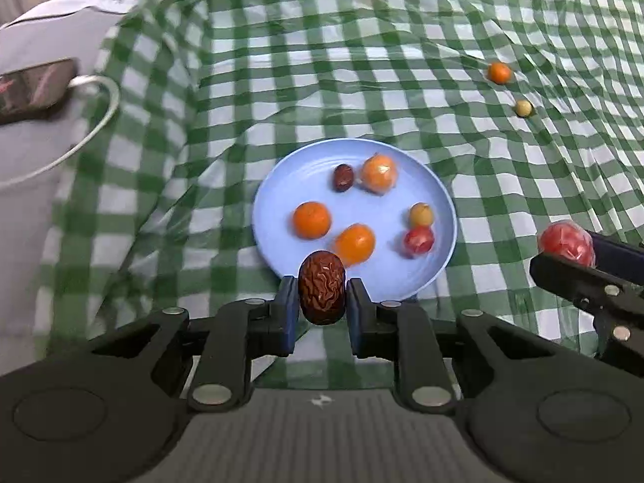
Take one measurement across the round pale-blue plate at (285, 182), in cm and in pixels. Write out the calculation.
Physical span ≈ 20.1 cm
Edges: (256, 191), (456, 241)
Span in the image = √((456 - 256)² + (241 - 191)²) = 206 px
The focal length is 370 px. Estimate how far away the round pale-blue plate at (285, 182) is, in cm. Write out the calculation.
Depth = focal length · physical span / span in the image = 370 · 20.1 / 206 = 36.1 cm
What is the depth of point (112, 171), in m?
0.298
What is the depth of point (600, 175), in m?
0.411
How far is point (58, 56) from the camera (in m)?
0.311
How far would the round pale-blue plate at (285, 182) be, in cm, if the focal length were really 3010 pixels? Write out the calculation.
Depth = focal length · physical span / span in the image = 3010 · 20.1 / 206 = 293.7 cm
